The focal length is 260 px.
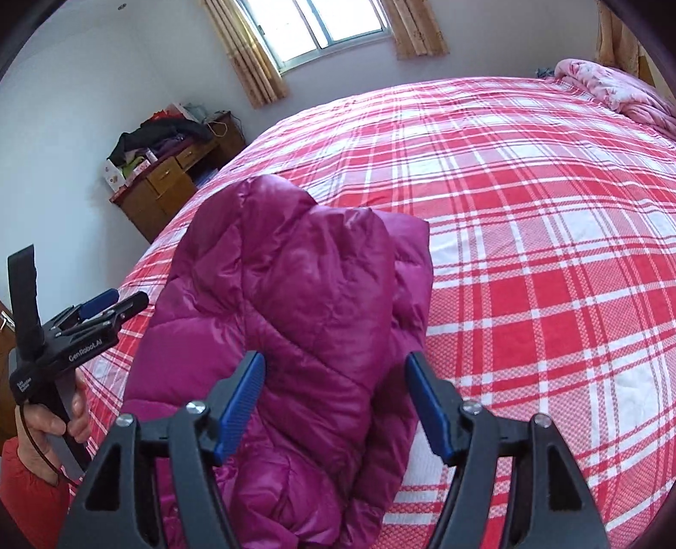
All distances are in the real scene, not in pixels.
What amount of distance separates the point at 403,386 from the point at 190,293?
0.154 m

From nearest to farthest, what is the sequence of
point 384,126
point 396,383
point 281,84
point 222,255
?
point 396,383 < point 222,255 < point 384,126 < point 281,84

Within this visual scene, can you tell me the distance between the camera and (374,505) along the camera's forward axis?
0.092m

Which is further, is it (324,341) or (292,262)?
(292,262)

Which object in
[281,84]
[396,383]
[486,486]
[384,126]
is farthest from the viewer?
[281,84]

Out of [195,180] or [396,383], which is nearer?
[396,383]

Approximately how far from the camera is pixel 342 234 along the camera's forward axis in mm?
144

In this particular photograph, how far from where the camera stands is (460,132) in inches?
14.88

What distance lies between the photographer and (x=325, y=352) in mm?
120

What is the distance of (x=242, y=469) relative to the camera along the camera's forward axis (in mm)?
93

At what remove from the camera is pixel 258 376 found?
11.0cm

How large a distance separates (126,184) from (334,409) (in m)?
1.979

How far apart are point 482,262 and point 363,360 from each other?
141 millimetres

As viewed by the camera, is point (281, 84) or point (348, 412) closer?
point (348, 412)

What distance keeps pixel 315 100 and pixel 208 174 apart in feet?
3.493

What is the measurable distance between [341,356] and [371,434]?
0.046 meters

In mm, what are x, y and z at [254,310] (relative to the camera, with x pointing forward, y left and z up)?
(144, 48, -20)

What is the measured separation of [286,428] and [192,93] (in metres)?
2.821

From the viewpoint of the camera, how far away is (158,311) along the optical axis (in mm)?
174

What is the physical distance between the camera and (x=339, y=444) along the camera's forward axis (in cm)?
10.4

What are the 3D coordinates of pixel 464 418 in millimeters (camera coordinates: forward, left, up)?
(69, -41, -46)

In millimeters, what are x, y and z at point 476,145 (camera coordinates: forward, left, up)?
(328, -212, 200)

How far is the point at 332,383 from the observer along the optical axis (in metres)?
0.114
